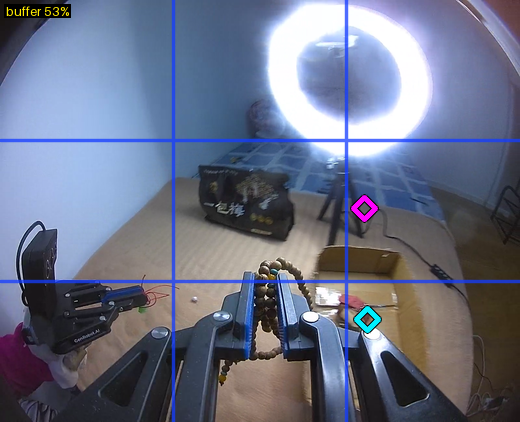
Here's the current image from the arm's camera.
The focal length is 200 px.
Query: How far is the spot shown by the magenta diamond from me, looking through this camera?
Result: 20.5 inches
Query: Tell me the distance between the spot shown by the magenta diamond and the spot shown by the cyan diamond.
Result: 14.5 inches
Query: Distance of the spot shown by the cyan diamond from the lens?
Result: 9.5 inches
